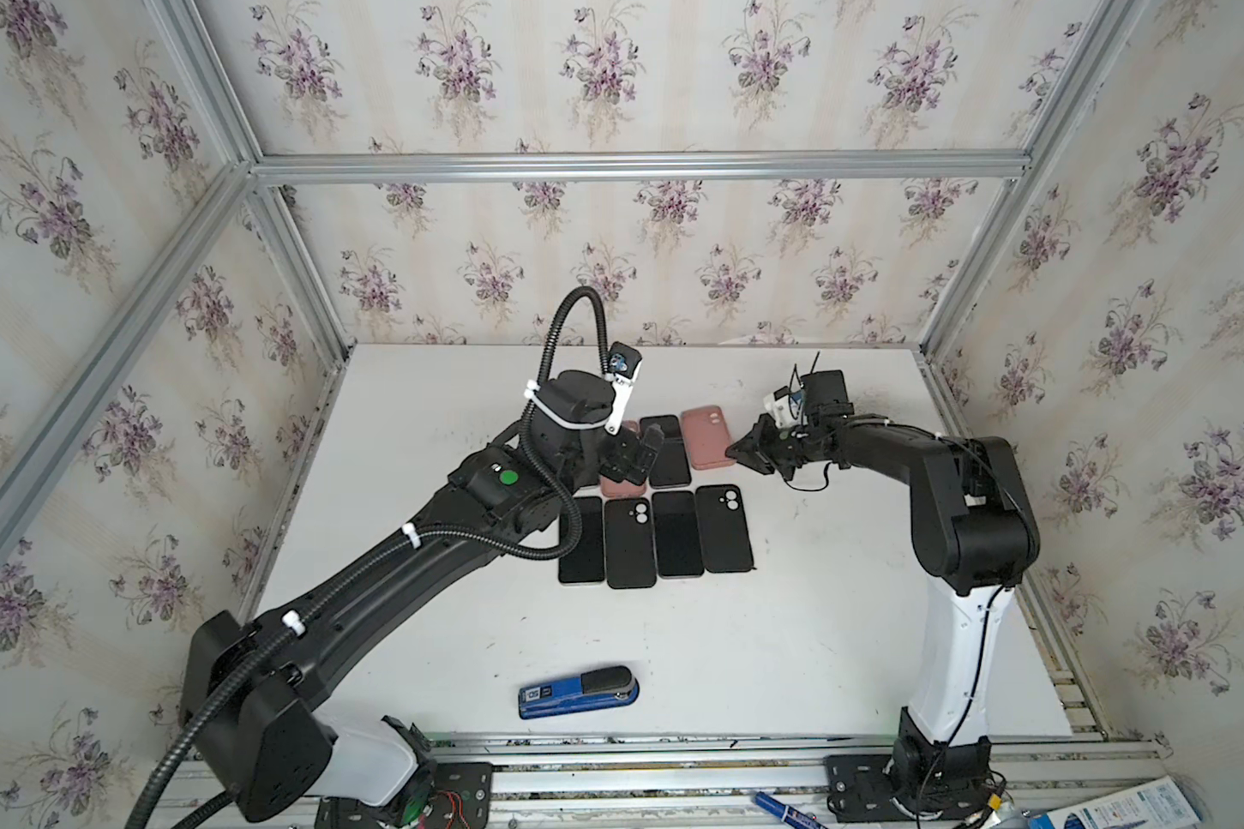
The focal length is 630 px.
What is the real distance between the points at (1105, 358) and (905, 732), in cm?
59.5
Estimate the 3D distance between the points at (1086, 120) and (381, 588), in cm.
110.7
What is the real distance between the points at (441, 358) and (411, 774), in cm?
80.1
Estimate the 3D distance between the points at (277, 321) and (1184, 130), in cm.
132.4
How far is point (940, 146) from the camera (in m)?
0.999
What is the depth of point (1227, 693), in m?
0.706
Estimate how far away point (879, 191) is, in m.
1.068
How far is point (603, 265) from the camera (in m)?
1.174
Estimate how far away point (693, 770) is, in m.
0.774
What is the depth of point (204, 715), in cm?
37.0
